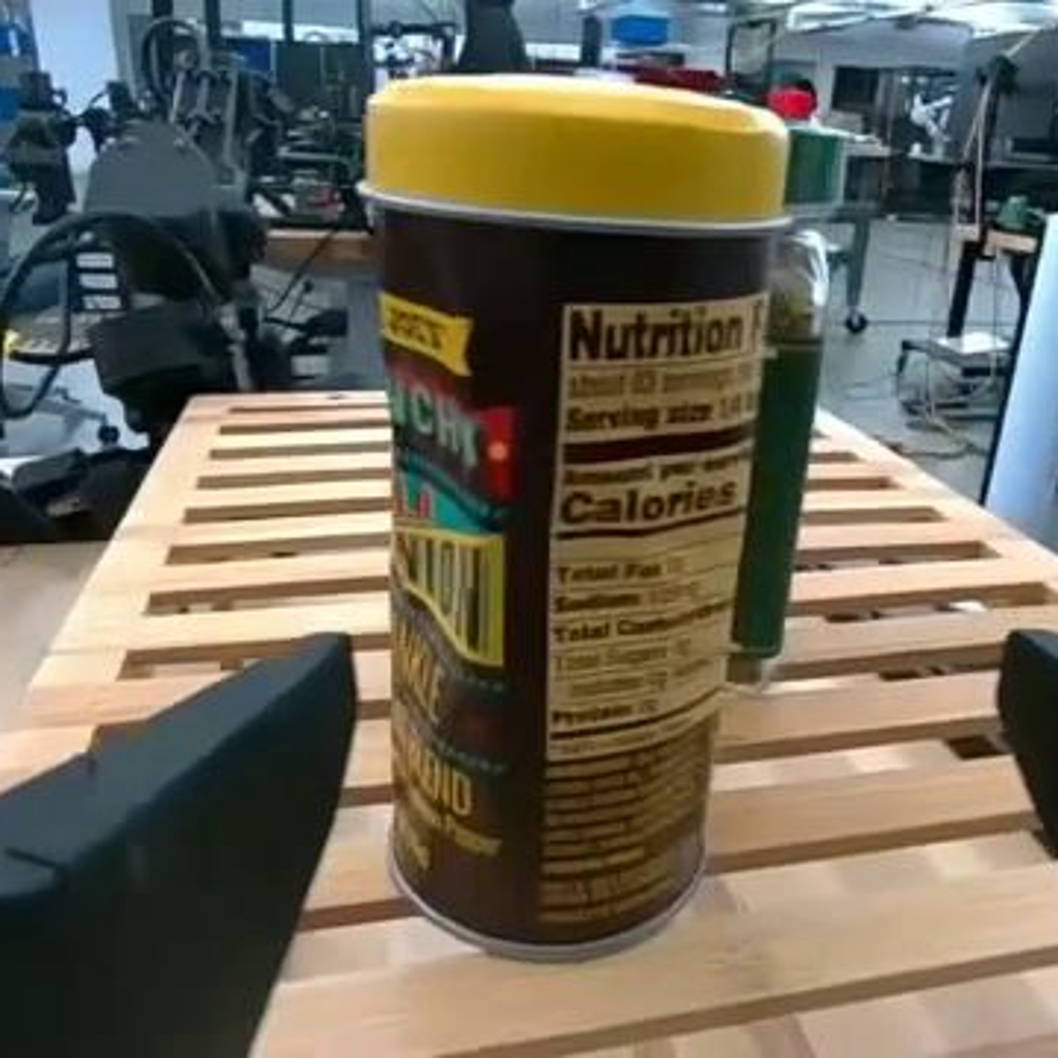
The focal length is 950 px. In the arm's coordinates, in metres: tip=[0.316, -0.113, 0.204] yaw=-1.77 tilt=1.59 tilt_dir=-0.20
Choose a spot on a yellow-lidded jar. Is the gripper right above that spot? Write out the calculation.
Yellow-lidded jar: at (583, 504)
Going straight down, the gripper lands at: (684, 691)
Offset right in the image ≈ -0.014 m
Offset up in the image ≈ 0.001 m
Image right, in the arm's axes = (cos(yaw), sin(yaw)) = (cos(-1.77), sin(-1.77)) = (-0.198, -0.980)
Image up, in the arm's axes = (-sin(yaw), cos(yaw)) = (0.980, -0.198)
Move = offset right × image right + offset up × image up = -0.014 × (-0.198, -0.980) + 0.001 × (0.980, -0.198) = (0.004, 0.014) m
Goal = tip + move = (0.316, -0.113) + (0.004, 0.014) = (0.320, -0.099) m
Length of the move = √(0.004² + 0.014²) = 0.015 m
Lined up (within 0.02 m)? 0.015 < 0.02, so yes
